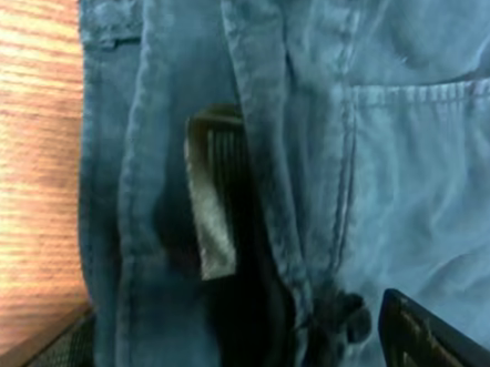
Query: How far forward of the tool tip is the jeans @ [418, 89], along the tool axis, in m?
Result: 0.090 m.
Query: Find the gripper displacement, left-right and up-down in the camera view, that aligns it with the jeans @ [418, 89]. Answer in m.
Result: 0.074 m to the right and 0.038 m up.
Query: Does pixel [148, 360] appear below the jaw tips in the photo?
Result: Yes.
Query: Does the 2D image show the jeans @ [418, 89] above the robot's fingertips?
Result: Yes.
